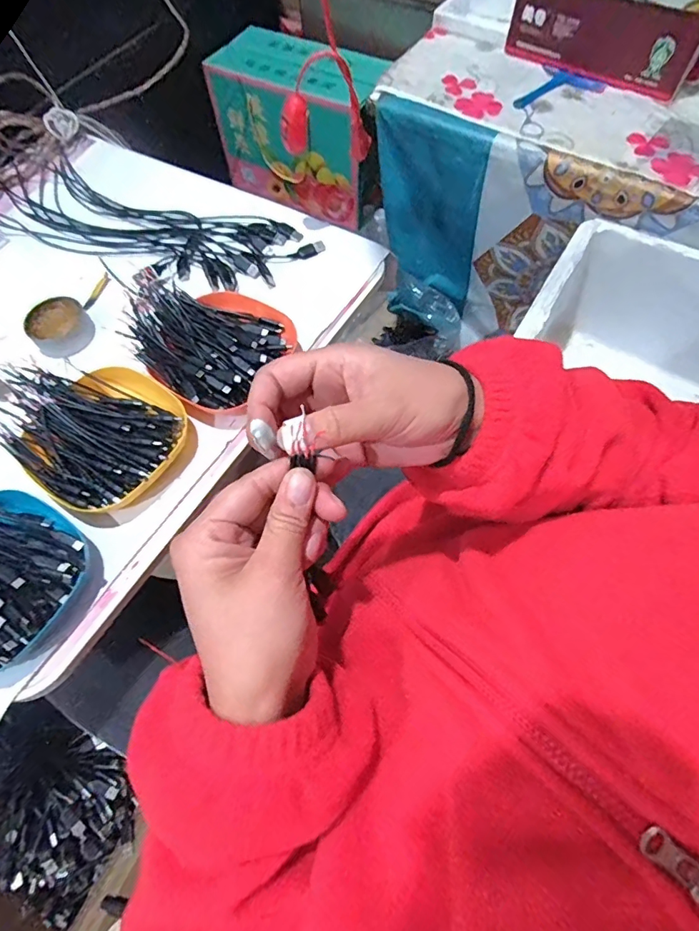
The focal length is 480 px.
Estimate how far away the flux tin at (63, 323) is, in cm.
53.5
